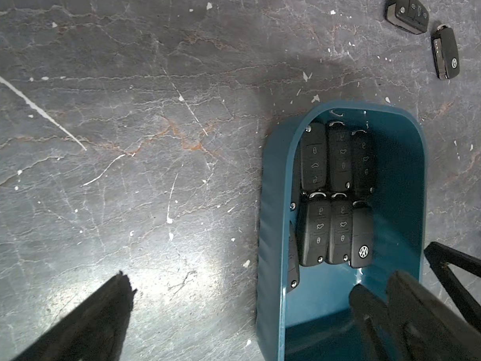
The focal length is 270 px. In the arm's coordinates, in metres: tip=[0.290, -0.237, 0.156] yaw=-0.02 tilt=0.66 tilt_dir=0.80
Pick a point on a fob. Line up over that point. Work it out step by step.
Fob: at (405, 11)
Going straight down, the gripper lands at: (179, 207)
Gap right in the picture ~ 0.253 m
Gap up in the picture ~ 0.192 m
Picture right, in the arm's axes = (cos(yaw), sin(yaw)) = (cos(-0.02), sin(-0.02)) = (1.000, -0.020)
Picture up, in the arm's axes = (-sin(yaw), cos(yaw)) = (0.020, 1.000)
Move = gap right * picture right + gap up * picture up = 0.253 * (1.000, -0.020) + 0.192 * (0.020, 1.000) = (0.257, 0.187) m
Target = tip + move = (0.290, -0.237) + (0.257, 0.187) = (0.547, -0.050) m
Length of the move = sqrt(0.257**2 + 0.187**2) = 0.318 m
Lined up before the move (within 0.02 m)? 0.318 >= 0.02, so no
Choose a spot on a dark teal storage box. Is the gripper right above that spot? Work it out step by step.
Dark teal storage box: at (308, 333)
Going straight down, the gripper lands at: (179, 207)
Gap right in the picture ~ 0.128 m
Gap up in the picture ~ -0.135 m
Picture right, in the arm's axes = (cos(yaw), sin(yaw)) = (cos(-0.02), sin(-0.02)) = (1.000, -0.020)
Picture up, in the arm's axes = (-sin(yaw), cos(yaw)) = (0.020, 1.000)
Move = gap right * picture right + gap up * picture up = 0.128 * (1.000, -0.020) + (-0.135) * (0.020, 1.000) = (0.125, -0.138) m
Target = tip + move = (0.290, -0.237) + (0.125, -0.138) = (0.415, -0.375) m
Length of the move = sqrt(0.125**2 + (-0.138)**2) = 0.186 m
Lined up (within 0.02 m)? 0.186 >= 0.02, so no
